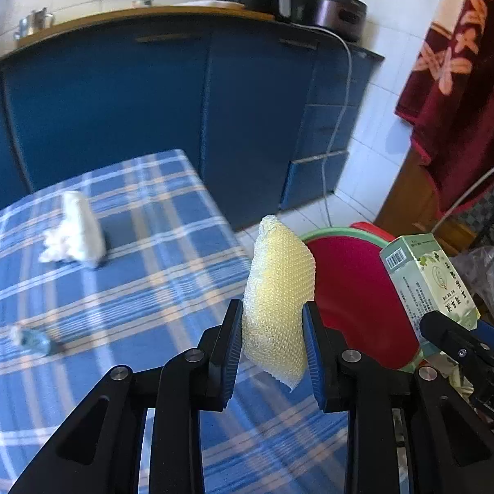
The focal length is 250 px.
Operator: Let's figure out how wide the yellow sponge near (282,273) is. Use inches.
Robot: I'd say 1.1 in.
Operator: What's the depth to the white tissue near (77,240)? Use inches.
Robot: The white tissue near (77,240) sits about 6.7 in away.
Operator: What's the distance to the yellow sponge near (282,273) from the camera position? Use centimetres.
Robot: 12.5 cm from the camera.
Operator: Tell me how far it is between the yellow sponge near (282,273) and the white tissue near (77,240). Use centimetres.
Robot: My estimate is 18.2 cm.
